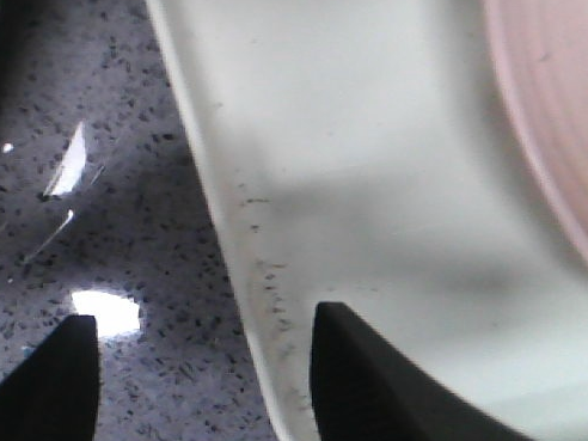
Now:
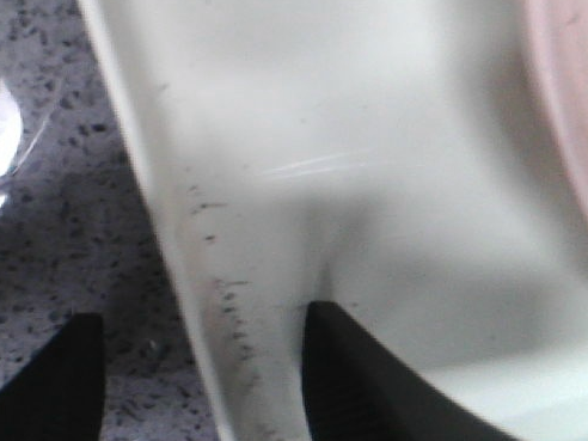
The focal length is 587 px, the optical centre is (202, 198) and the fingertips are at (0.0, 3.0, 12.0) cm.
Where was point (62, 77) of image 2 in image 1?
[141, 96]
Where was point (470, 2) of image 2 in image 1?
[462, 44]
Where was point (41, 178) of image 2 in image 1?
[122, 175]
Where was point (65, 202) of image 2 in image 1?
[139, 195]
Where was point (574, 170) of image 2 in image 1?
[540, 176]
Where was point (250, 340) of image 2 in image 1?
[286, 315]
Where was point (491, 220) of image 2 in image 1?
[481, 217]
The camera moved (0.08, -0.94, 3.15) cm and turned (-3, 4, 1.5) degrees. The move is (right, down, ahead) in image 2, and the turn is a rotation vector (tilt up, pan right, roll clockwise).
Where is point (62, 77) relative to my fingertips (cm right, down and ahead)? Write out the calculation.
In image 1: (141, 96)
Lens distortion: small
Without the rotation = (141, 96) rotated by (3, -4, -1.5) degrees = (95, 65)
Shift in x = 95 - 62 = 33 px
Pixels from centre = 95 - 202 = -107 px
Depth = (focal length * move right - pixels from centre * move ahead) / shift = (587 * 0.08 - (-107) * 3.15) / 33 = (46.96 - (-337.05)) / 33 = 384.01 / 33 = 11.6 cm
Right of the camera = (x - centre x) * depth / focal length = (62 - 202) * 11.6 / 587 = -2.8 cm
Down from the camera = (y - centre y) * depth / focal length = (77 - 198) * 11.6 / 587 = -2.4 cm
From the fingertips = (right, down, depth) - fingertips = (-2.8, -2.4, 11.6) - (0.0, 3.0, 12.0) = (-2.8, -5.4, -0.4) cm
If I closed now, would that point be between the fingertips? no
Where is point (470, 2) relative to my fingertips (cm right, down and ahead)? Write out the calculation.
In image 1: (462, 44)
Lens distortion: small
Without the rotation = (462, 44) rotated by (3, -4, -1.5) degrees = (413, 9)
Shift in x = 413 - 470 = -57 px
Pixels from centre = 413 - 202 = 211 px
Depth = (focal length * move right - pixels from centre * move ahead) / shift = (587 * 0.08 - 211 * 3.15) / (-57) = (46.96 - 664.65) / (-57) = -617.69 / (-57) = 10.8 cm
Right of the camera = (x - centre x) * depth / focal length = (470 - 202) * 10.8 / 587 = 4.9 cm
Down from the camera = (y - centre y) * depth / focal length = (2 - 198) * 10.8 / 587 = -3.6 cm
From the fingertips = (right, down, depth) - fingertips = (4.9, -3.6, 10.8) - (0.0, 3.0, 12.0) = (4.9, -6.6, -1.2) cm
If I closed now, would that point be between the fingertips? no
